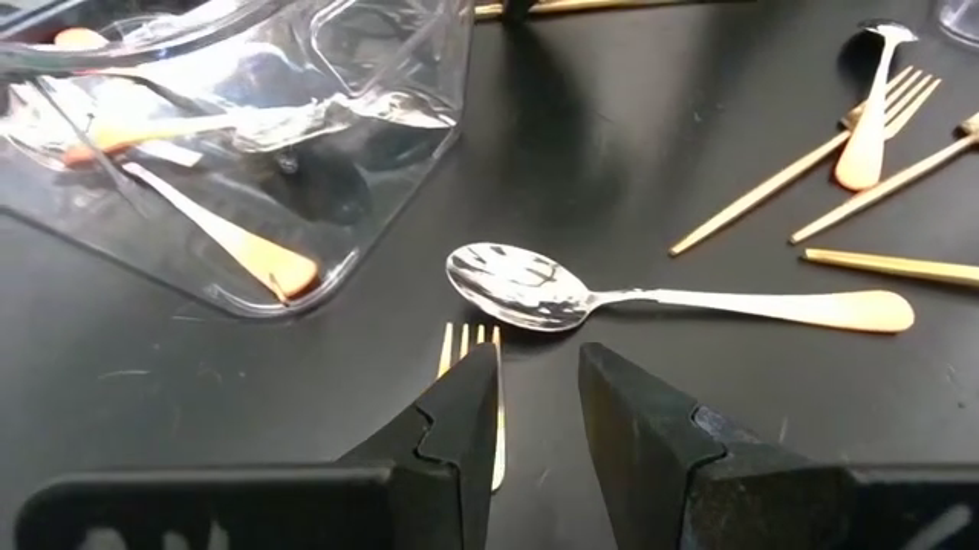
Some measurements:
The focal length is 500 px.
Reading the scene left to right like a line of text, which comes first, the gold fork seen at x=912, y=86 or the spoon seen at x=517, y=284?
The spoon
From the camera's perspective, is 'to the left of the spoon seen at x=517, y=284' a wrong description of where the gold fork seen at x=912, y=86 is?
Yes
Compared with the gold fork seen at x=912, y=86, does the spoon seen at x=517, y=284 have more room between it and the photo's top edge?
Yes
